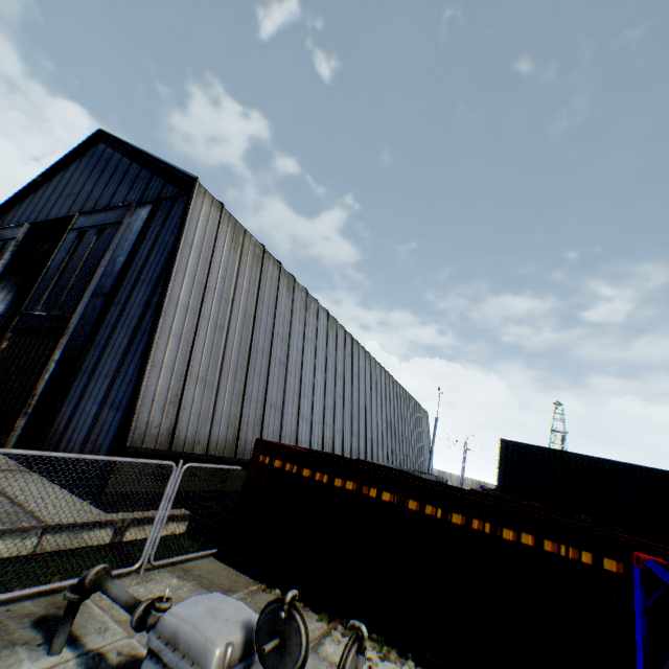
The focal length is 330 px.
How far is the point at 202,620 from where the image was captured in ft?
11.2

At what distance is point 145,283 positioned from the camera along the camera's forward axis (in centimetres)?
1204

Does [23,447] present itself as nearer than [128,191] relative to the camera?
Yes

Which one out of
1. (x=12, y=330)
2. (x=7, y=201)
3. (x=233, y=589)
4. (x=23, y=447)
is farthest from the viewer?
(x=7, y=201)

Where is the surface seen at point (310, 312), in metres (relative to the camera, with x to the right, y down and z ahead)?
(-1.40, -1.34, 19.97)

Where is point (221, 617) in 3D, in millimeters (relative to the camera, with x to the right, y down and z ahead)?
(-1191, 2968, 3512)

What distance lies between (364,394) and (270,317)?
518 inches

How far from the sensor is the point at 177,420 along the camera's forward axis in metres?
10.3

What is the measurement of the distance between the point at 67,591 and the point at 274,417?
34.9 feet

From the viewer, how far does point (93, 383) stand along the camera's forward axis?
1106cm

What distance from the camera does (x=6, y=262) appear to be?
1866cm

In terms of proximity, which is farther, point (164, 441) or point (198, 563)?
point (164, 441)

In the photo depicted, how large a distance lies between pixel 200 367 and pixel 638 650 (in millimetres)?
11416

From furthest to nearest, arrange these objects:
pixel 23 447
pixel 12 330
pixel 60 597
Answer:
1. pixel 12 330
2. pixel 23 447
3. pixel 60 597

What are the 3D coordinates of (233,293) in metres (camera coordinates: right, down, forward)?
(-4.14, -1.69, 13.73)

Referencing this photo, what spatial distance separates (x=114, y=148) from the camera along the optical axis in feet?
60.0

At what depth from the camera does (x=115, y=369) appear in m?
10.8

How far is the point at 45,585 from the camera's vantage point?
210 inches

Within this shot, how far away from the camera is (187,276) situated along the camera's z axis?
457 inches

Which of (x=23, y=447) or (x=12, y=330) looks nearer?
(x=23, y=447)

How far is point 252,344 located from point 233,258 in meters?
3.68

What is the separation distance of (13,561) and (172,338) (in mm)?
6122

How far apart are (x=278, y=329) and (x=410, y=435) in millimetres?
28183
